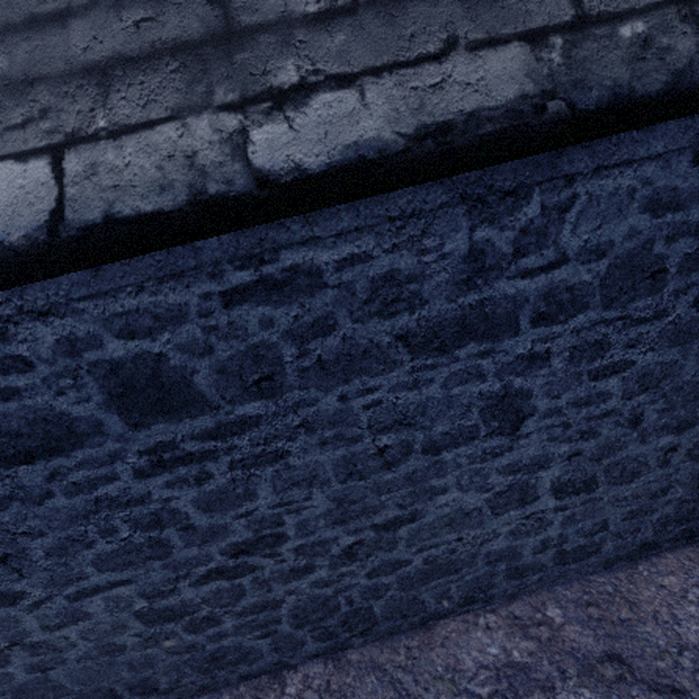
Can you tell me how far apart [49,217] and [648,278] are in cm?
244

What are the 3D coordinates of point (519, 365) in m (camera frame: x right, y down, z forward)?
(0.85, 0.08, 2.39)

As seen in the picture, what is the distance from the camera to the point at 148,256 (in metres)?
2.08

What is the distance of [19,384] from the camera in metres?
2.22

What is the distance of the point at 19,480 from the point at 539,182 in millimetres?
2636

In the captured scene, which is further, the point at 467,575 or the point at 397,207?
the point at 467,575

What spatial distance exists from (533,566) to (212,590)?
6.37ft

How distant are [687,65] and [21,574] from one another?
12.1ft

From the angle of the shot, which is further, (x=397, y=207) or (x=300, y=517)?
(x=300, y=517)

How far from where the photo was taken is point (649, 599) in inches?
114

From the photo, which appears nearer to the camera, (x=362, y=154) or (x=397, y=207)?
(x=362, y=154)

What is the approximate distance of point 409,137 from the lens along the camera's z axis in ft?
5.72

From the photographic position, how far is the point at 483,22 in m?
1.91

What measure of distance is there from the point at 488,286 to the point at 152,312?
142cm

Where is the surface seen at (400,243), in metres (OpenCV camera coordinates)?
(0.22, -0.44, 2.09)

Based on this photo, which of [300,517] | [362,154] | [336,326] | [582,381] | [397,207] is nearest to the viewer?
[362,154]

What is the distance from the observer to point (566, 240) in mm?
2136

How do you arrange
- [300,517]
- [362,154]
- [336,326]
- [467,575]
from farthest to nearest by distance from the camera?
[467,575]
[300,517]
[336,326]
[362,154]

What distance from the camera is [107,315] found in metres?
2.12

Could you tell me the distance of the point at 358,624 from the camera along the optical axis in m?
3.10

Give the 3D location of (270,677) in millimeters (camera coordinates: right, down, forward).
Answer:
(-490, 2100, 3194)

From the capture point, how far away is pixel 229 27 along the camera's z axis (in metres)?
2.05

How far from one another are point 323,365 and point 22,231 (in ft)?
3.86
